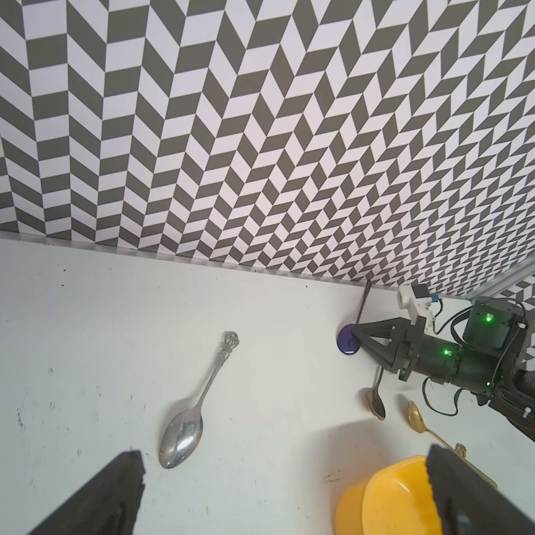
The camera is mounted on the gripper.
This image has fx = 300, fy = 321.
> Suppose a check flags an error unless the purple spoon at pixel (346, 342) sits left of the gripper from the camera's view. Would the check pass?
no
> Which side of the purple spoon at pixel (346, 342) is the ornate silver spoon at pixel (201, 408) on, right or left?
left
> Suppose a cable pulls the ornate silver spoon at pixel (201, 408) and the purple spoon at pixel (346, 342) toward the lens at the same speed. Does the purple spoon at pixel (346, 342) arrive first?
no
